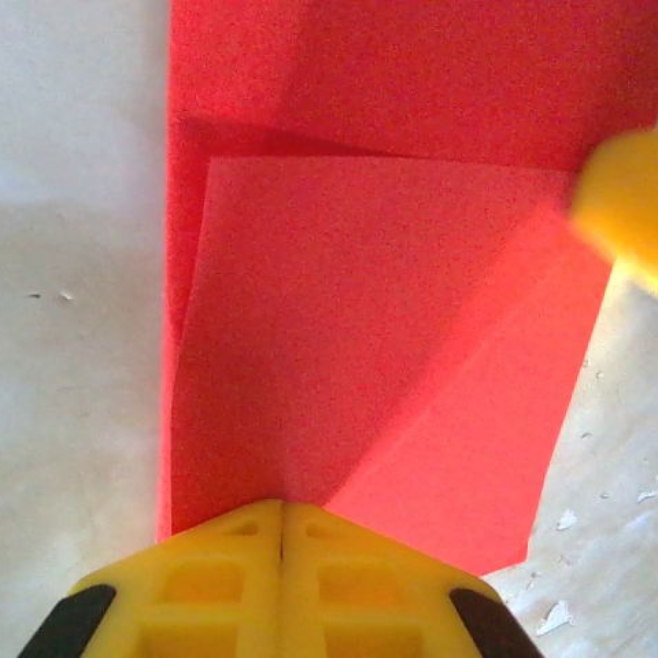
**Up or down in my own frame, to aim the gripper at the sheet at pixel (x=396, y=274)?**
up

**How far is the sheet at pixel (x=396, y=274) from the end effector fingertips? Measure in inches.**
1.9

